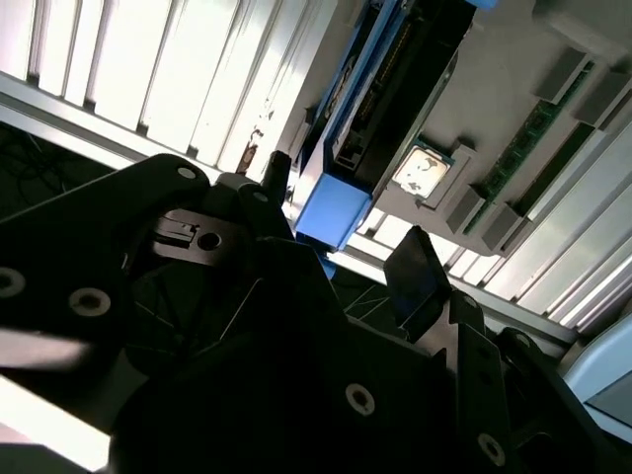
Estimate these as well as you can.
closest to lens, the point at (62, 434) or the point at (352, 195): The point at (62, 434).
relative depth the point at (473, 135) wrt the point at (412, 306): 15.3 cm.
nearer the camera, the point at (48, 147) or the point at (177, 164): The point at (177, 164).
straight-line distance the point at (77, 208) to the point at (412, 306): 10.2 cm.
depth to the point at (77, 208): 7.7 cm.
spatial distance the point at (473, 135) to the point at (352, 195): 18.4 cm.
